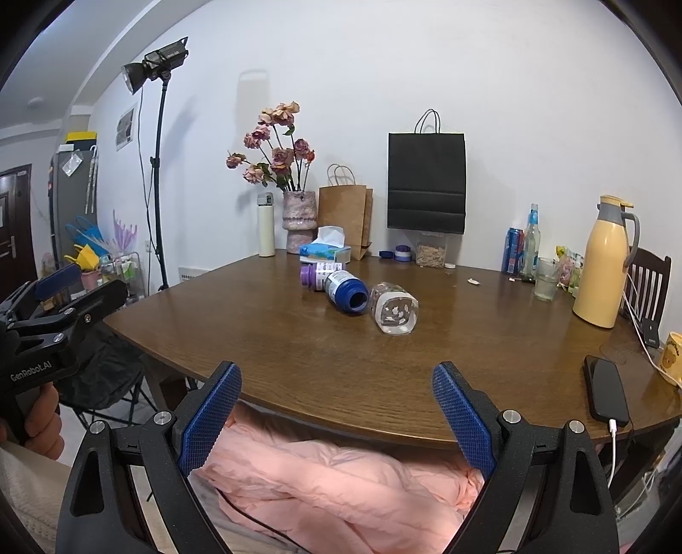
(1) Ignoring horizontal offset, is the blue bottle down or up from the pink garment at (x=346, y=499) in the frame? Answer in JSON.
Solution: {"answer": "up"}
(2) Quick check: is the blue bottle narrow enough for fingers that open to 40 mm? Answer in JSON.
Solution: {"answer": false}
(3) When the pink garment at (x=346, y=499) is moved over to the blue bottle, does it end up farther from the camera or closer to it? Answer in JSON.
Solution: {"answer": "farther"}
